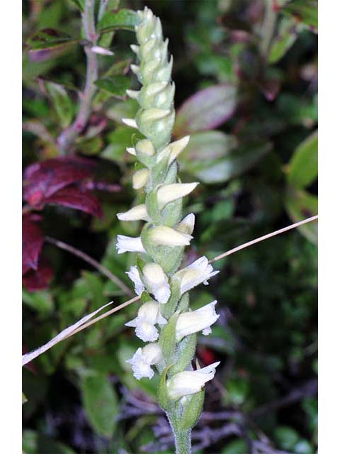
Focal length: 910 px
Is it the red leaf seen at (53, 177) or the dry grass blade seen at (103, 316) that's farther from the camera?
The red leaf.
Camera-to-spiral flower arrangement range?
5.8 inches.
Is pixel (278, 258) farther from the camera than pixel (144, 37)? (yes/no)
Yes.
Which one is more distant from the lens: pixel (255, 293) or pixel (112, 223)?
Pixel (255, 293).
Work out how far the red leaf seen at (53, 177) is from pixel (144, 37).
2.7 inches.
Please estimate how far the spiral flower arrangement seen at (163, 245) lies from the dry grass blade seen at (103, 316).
1.2 inches.
